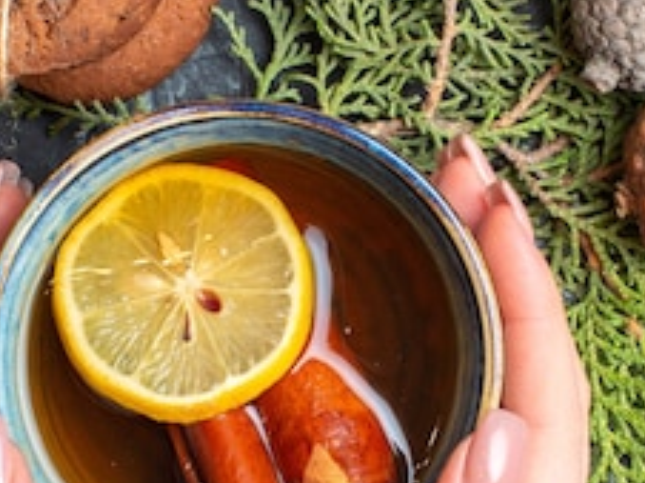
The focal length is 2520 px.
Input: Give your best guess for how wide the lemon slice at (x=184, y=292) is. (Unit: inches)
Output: 2.1 in
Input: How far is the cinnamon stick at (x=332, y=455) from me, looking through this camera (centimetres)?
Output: 52.1 cm
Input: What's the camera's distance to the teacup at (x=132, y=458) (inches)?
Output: 21.1 in
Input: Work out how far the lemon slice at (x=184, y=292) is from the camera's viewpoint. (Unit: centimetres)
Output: 51.5 cm
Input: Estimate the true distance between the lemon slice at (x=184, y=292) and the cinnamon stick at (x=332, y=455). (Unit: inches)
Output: 1.8 in
